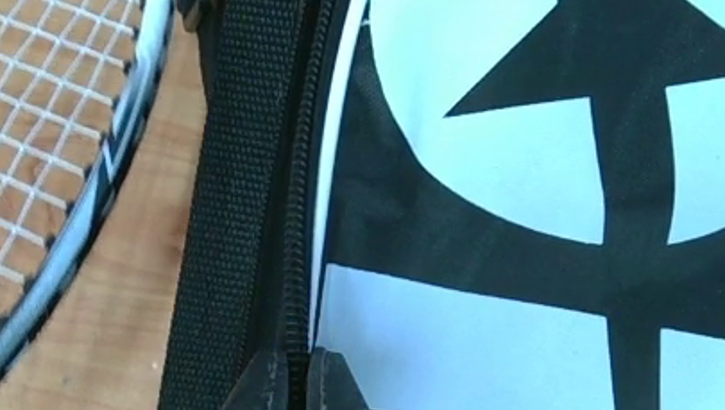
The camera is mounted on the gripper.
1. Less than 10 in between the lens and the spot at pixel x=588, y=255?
Yes
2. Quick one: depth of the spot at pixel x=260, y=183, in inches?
~6.6 in
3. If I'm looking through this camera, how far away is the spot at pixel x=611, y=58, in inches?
~8.2 in
